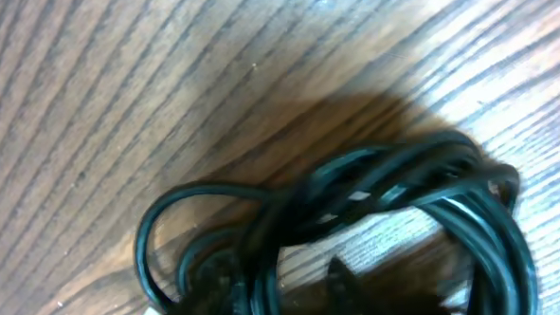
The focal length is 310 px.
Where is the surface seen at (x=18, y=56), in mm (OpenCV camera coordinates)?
(-86, -33, 102)

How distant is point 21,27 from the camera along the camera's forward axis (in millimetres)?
99

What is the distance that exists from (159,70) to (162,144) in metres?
0.025

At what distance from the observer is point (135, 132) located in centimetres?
10.6

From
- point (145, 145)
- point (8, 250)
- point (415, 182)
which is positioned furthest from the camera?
point (8, 250)

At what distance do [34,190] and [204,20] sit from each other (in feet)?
0.305

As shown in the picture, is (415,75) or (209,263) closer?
(415,75)

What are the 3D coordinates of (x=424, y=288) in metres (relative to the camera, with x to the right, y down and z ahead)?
(0.055, 0.050, 0.115)

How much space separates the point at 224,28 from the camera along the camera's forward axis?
0.304 ft

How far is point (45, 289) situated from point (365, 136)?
0.494 feet

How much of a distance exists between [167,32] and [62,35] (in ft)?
0.114

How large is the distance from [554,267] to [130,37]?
0.164 m

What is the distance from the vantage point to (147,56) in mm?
98

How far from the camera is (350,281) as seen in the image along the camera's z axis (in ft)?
0.242

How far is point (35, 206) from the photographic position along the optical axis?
0.121 m

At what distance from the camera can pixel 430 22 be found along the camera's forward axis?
0.283ft

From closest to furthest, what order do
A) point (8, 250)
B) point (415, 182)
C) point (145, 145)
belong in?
point (415, 182)
point (145, 145)
point (8, 250)

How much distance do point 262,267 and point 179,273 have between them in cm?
3.9

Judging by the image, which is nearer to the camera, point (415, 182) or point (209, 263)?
point (415, 182)

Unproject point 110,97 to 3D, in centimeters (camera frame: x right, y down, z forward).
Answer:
(-5.6, -2.0, 10.3)

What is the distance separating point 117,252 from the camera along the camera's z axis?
0.124m

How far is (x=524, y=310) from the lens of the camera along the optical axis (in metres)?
0.095

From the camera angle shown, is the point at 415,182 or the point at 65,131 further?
the point at 65,131
